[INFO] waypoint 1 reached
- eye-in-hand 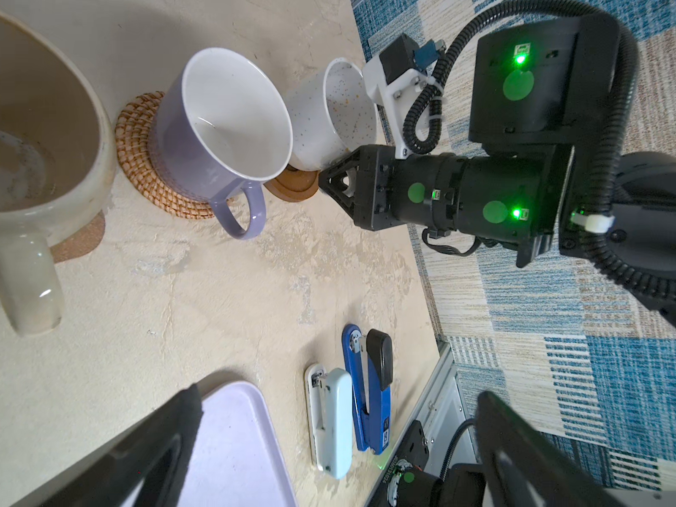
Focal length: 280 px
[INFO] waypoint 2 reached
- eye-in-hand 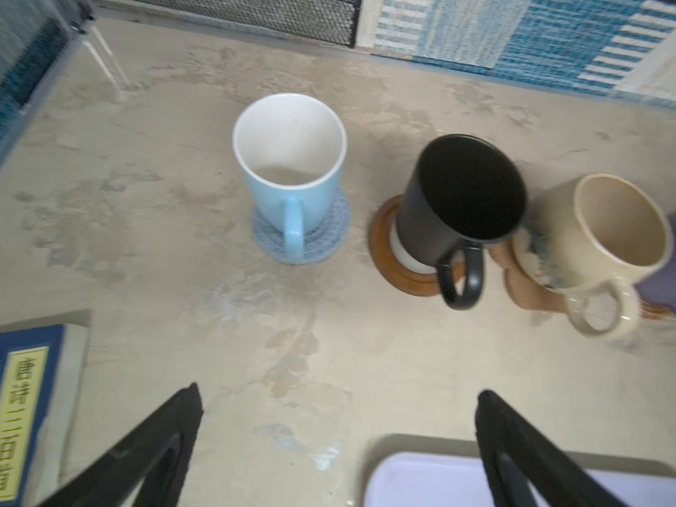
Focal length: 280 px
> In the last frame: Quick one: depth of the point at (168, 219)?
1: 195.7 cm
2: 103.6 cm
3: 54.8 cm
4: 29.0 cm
4: 29.0 cm
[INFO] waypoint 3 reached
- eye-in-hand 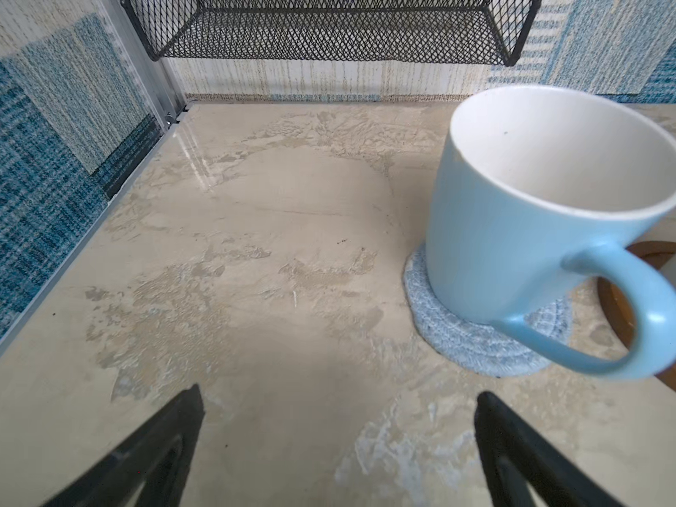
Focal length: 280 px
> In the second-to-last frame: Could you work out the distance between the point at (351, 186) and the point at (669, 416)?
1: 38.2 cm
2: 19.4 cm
1: 38.2 cm
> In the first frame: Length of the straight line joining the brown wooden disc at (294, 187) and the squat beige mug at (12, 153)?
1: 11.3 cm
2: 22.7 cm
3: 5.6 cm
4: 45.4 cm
2: 22.7 cm
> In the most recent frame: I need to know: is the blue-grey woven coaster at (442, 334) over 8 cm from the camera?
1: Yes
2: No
1: Yes
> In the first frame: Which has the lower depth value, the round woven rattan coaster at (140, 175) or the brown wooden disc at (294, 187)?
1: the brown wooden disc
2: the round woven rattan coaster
2: the round woven rattan coaster
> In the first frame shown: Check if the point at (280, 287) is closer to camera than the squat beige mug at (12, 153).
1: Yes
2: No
2: No
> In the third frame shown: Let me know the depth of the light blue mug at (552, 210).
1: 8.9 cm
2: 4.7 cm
1: 8.9 cm
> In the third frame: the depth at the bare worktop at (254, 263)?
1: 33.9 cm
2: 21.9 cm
2: 21.9 cm
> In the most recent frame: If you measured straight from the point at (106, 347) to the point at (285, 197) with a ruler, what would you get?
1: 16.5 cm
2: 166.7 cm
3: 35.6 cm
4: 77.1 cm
1: 16.5 cm
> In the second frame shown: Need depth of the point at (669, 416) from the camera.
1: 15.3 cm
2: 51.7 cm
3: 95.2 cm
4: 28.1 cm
4: 28.1 cm
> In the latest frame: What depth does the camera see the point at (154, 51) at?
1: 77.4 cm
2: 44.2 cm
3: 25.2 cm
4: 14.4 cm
3: 25.2 cm
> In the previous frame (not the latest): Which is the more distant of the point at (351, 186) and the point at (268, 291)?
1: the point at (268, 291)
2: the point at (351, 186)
2: the point at (351, 186)
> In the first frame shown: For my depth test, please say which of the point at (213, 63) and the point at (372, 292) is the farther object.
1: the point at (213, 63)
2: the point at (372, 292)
2: the point at (372, 292)
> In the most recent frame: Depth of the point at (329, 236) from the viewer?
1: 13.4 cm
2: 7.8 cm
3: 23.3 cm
3: 23.3 cm
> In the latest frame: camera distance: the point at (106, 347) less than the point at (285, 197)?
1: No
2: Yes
2: Yes
